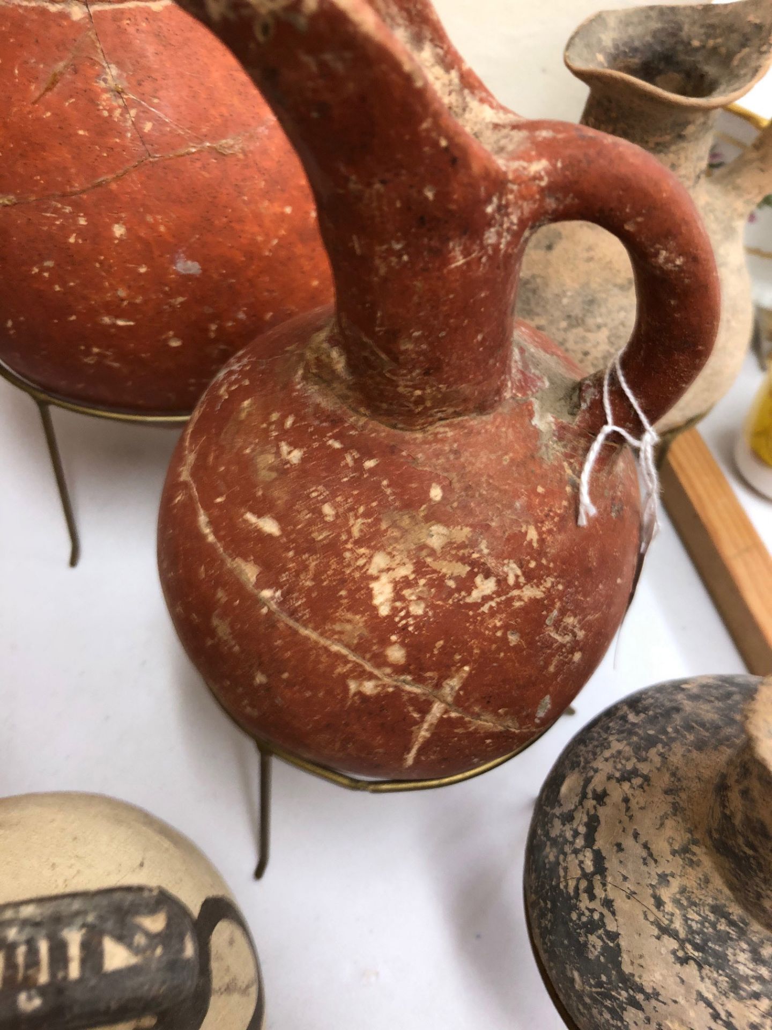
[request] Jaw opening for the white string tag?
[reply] ~1.9cm
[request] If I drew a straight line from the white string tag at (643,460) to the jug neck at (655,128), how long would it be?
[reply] ~12.4cm
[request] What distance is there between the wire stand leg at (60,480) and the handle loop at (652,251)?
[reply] ~25.7cm
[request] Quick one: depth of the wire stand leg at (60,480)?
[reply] ~45.4cm
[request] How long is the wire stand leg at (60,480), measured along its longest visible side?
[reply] ~6.3cm
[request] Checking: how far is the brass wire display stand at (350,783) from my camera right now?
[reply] ~34.4cm
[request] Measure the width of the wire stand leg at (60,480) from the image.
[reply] ~0.3cm
